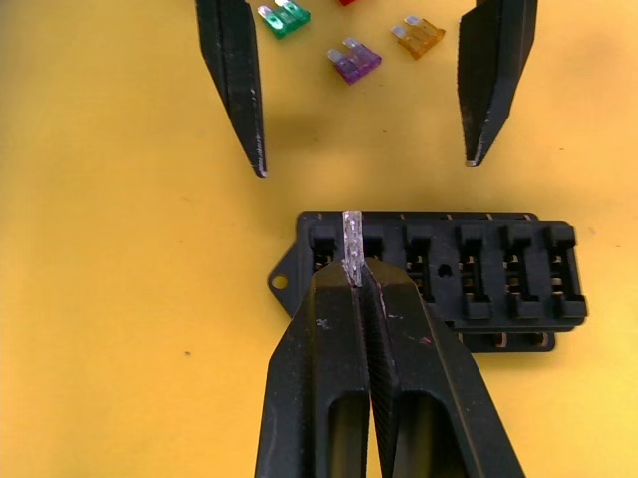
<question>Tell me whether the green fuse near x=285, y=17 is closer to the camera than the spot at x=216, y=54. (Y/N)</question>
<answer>N.</answer>
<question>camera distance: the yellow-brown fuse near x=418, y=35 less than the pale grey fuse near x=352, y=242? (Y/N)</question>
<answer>N.</answer>
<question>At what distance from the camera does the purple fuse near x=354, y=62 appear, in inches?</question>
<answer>Maybe 6.7 inches.</answer>
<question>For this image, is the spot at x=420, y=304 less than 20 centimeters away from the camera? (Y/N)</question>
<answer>Y.</answer>
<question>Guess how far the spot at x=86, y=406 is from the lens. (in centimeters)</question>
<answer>Roughly 13.3 centimeters.</answer>
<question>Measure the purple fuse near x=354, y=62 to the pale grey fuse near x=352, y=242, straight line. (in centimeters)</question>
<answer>I'd say 10.2 centimeters.</answer>
